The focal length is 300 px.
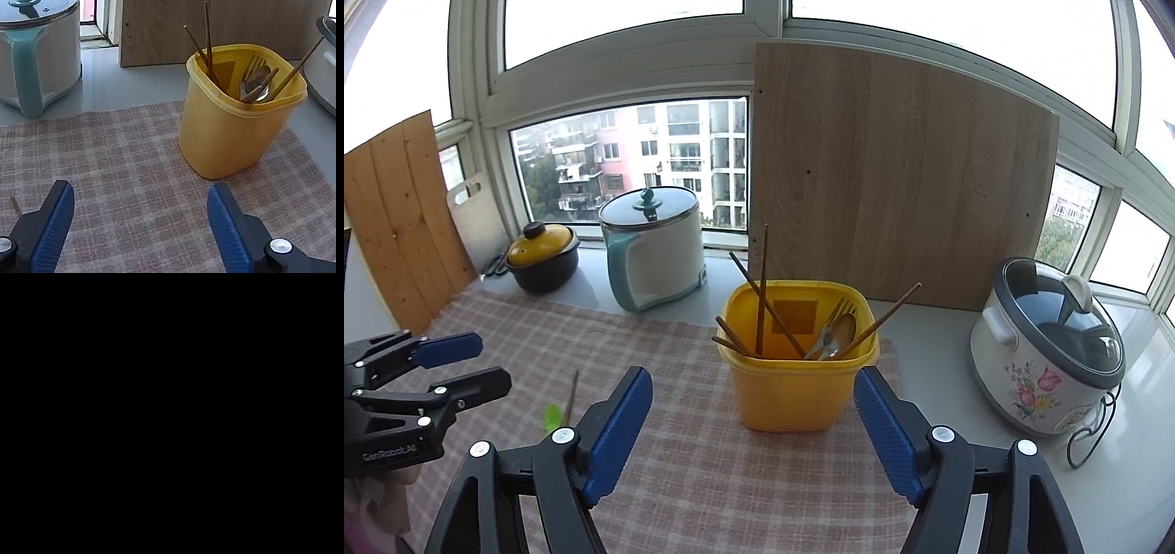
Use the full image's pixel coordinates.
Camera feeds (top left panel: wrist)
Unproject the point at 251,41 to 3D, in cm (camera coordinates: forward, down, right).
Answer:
(61.6, -20.9, 18.9)

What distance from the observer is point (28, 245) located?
76mm

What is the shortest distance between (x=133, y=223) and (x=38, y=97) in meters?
0.203

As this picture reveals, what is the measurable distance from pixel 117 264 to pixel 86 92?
0.294 m

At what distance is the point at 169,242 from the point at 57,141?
0.669 feet

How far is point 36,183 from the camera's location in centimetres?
33.8

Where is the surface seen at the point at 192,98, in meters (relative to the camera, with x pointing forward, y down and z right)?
(0.344, -0.044, 0.029)

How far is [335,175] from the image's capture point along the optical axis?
44.0 cm

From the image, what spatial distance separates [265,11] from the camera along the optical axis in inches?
22.82

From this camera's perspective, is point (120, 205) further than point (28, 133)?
No

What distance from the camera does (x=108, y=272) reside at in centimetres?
28.4

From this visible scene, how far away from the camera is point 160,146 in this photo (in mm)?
420

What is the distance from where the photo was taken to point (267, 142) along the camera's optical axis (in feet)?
1.233

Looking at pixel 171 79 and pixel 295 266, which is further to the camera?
pixel 171 79

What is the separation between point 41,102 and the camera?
1.224 ft

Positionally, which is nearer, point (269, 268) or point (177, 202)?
point (269, 268)

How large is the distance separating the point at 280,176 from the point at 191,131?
0.162m

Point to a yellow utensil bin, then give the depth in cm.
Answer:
(234, 127), 31.0 cm
